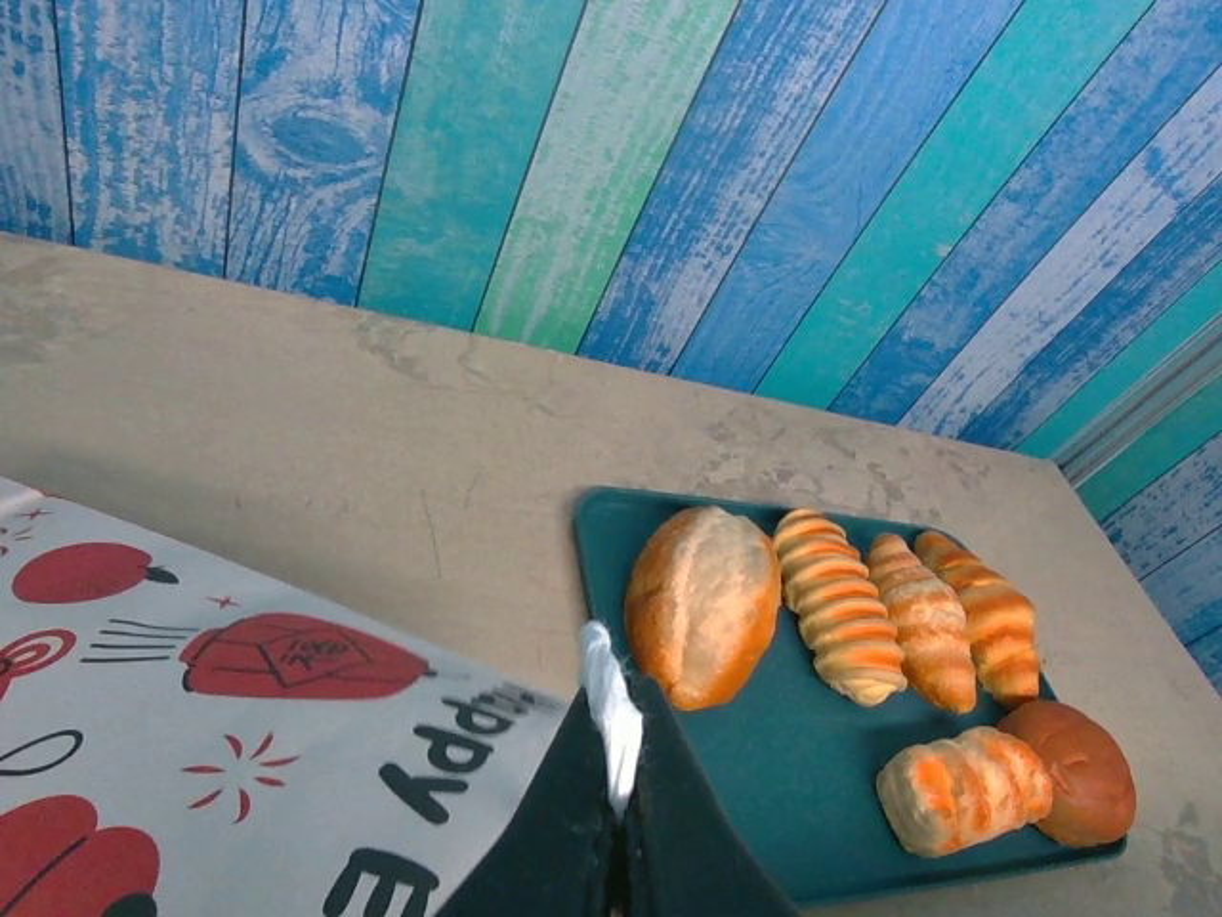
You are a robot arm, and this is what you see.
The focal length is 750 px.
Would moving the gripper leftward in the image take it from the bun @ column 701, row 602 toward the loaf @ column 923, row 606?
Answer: No.
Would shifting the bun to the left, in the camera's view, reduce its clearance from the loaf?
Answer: No.
